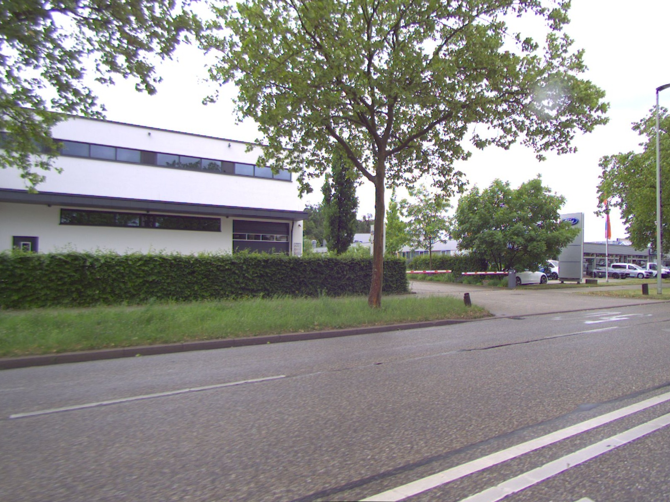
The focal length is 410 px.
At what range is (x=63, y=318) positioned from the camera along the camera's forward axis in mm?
9498

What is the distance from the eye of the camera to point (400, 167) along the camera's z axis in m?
15.6

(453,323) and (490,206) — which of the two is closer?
(453,323)

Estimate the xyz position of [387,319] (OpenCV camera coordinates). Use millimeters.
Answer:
(1435, 1760, 10965)

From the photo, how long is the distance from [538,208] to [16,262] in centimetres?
2488

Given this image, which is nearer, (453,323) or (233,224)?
(453,323)

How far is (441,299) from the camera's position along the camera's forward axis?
14.0m

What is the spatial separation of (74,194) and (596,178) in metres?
32.9

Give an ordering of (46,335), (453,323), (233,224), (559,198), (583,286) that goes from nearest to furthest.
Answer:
(46,335) < (453,323) < (583,286) < (559,198) < (233,224)

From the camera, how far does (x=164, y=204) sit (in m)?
25.7

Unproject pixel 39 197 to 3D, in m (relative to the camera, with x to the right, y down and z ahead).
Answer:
(-15.65, -2.71, 22.98)

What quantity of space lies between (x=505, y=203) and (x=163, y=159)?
74.3 feet

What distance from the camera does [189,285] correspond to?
1440cm

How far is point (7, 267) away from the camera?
40.0ft

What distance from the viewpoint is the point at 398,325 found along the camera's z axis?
10896mm

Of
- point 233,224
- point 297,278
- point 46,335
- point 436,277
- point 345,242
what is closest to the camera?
point 46,335

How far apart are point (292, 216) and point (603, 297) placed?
21.1 m

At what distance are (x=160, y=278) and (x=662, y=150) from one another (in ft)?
95.0

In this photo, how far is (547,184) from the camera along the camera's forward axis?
2344cm

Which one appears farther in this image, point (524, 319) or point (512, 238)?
point (512, 238)

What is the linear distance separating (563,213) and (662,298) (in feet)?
37.9

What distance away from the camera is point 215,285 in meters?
14.7

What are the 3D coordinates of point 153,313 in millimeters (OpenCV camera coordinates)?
(-4303, 1426, 10126)
